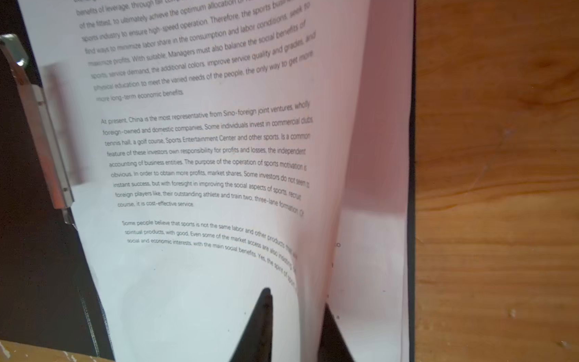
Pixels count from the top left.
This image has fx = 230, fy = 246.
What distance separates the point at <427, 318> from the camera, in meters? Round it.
0.14 meters
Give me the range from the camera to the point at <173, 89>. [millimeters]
131 millimeters
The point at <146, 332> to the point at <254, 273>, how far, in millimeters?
111 millimeters
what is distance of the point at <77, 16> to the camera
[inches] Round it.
5 inches
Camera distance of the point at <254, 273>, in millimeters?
150 millimeters
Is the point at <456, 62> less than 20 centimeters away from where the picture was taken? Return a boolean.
True
